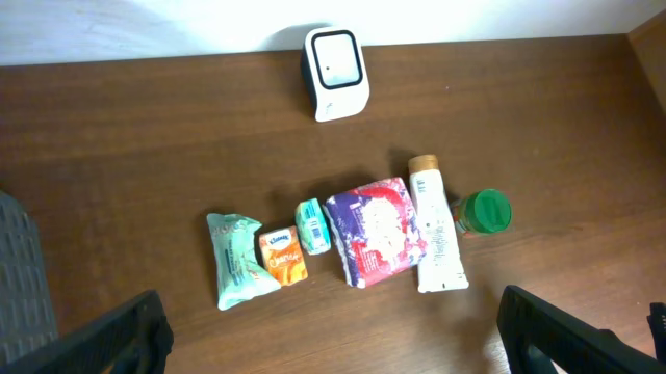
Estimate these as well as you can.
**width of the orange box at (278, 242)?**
54 mm

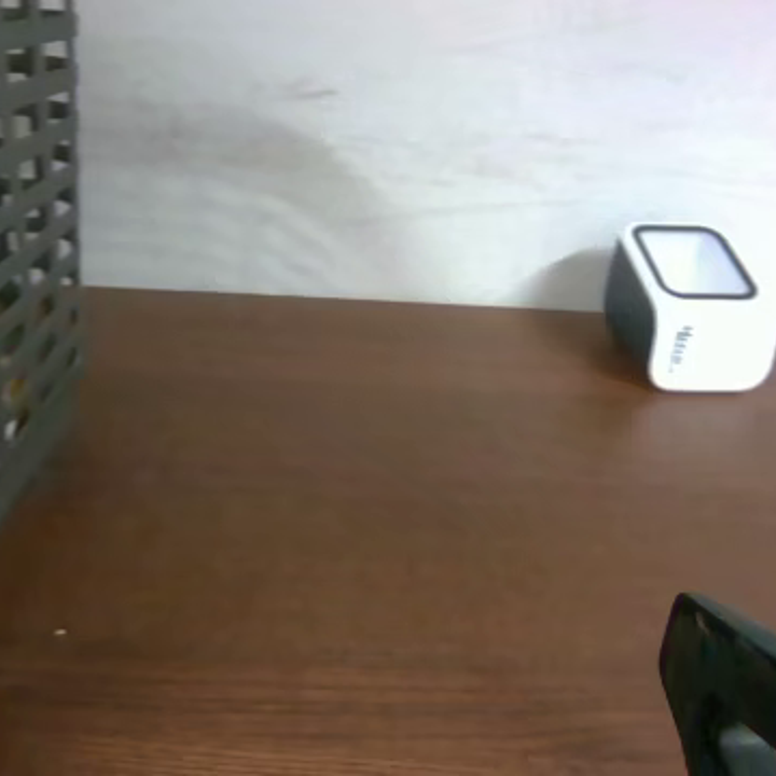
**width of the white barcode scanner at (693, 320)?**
119 mm

